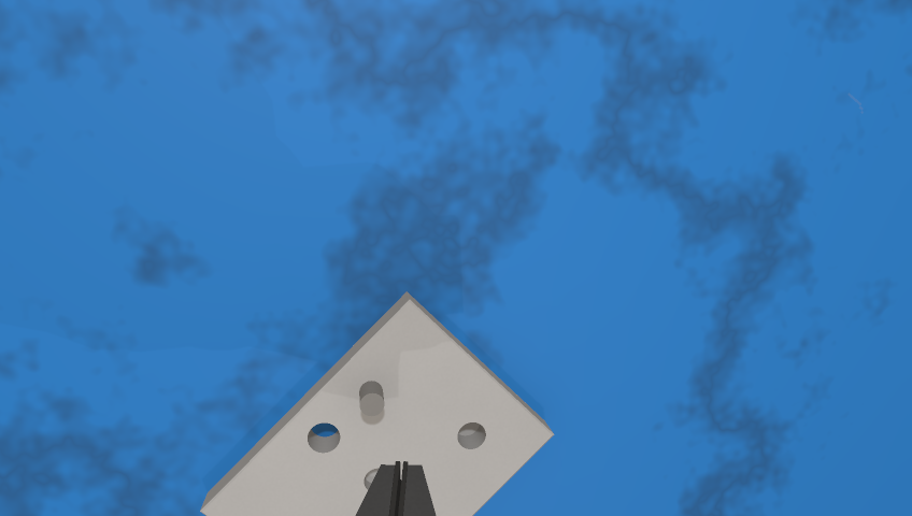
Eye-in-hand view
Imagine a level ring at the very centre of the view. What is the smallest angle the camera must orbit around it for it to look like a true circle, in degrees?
14

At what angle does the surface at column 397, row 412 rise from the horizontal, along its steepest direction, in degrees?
0

